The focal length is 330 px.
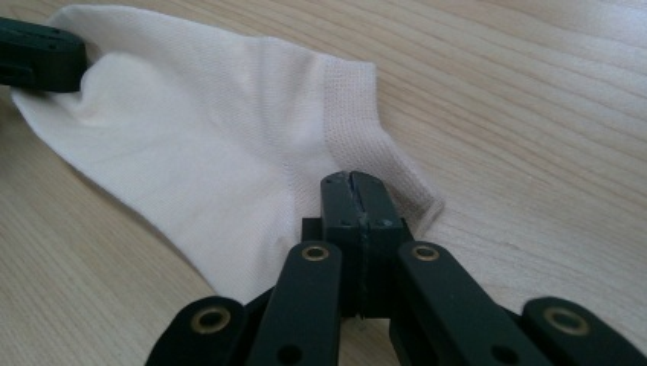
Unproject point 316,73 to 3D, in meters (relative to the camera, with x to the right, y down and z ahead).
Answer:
(-0.002, -0.043, 0.129)

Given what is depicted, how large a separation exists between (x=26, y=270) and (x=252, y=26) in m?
0.144

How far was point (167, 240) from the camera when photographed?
0.410ft

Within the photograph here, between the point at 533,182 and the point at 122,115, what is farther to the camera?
the point at 122,115

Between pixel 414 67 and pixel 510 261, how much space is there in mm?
82

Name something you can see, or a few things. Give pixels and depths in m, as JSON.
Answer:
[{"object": "cuff", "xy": [382, 144], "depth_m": 0.095}, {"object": "sock", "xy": [206, 138], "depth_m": 0.131}]

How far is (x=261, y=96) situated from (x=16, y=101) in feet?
0.396

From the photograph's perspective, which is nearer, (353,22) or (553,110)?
(553,110)

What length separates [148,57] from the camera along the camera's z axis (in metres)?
0.141

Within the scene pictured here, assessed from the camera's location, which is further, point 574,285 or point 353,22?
point 353,22

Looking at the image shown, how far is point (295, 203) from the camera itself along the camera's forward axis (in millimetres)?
107

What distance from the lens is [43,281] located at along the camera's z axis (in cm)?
12.7

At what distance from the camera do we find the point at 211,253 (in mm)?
108

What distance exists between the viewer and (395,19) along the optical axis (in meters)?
0.149

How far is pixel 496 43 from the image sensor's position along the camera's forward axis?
133 mm

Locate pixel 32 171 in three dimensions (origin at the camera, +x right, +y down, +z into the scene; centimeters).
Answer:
(-13.3, -0.6, 15.1)

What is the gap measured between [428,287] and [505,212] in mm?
59

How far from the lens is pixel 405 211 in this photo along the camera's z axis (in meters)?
0.094
